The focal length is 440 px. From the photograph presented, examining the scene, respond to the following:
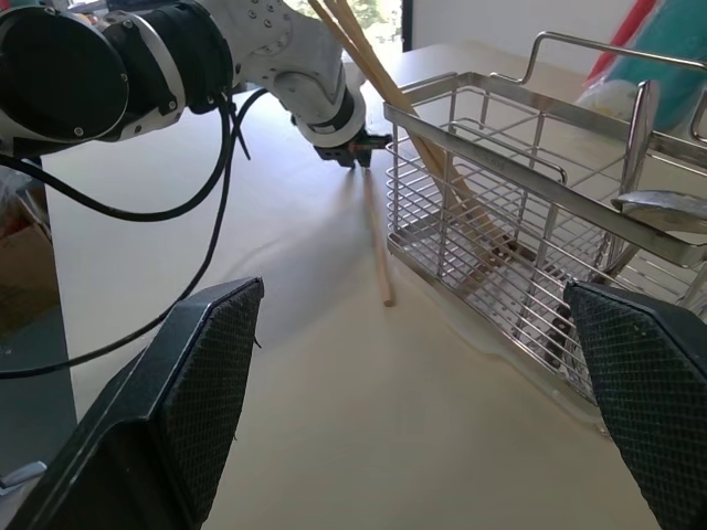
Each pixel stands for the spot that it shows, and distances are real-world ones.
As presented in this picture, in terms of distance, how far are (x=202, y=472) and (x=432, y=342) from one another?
0.266 m

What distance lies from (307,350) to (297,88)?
199 millimetres

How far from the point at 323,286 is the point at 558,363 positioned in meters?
0.187

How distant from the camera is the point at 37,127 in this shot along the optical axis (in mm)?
203

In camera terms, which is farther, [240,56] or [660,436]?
[240,56]

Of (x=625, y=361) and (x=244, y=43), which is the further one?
(x=244, y=43)

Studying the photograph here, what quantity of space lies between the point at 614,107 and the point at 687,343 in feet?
1.786

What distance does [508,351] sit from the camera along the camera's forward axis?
1.010 ft

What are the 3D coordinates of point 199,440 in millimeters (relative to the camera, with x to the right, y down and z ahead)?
(-23, 27, 66)

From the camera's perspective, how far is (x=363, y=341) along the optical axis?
1.061 ft

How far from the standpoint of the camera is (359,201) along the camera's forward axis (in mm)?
462

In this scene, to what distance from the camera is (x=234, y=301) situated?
3.35 inches

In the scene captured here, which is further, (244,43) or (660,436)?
(244,43)

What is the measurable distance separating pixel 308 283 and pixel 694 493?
32.2 centimetres

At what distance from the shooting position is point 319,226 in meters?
0.433

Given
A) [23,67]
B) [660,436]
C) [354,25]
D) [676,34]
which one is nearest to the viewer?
[660,436]

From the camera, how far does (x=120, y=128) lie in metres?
0.243

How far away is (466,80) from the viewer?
0.965 ft

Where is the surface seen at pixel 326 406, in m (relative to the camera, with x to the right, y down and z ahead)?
(-0.014, 0.093, 0.283)

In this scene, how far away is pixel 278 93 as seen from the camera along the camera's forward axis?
342mm

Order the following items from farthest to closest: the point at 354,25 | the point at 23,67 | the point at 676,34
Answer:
the point at 676,34, the point at 354,25, the point at 23,67

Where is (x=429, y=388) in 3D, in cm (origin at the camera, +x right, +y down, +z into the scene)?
(5.5, 8.3, 29.0)

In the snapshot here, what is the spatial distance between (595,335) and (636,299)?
0.012 metres
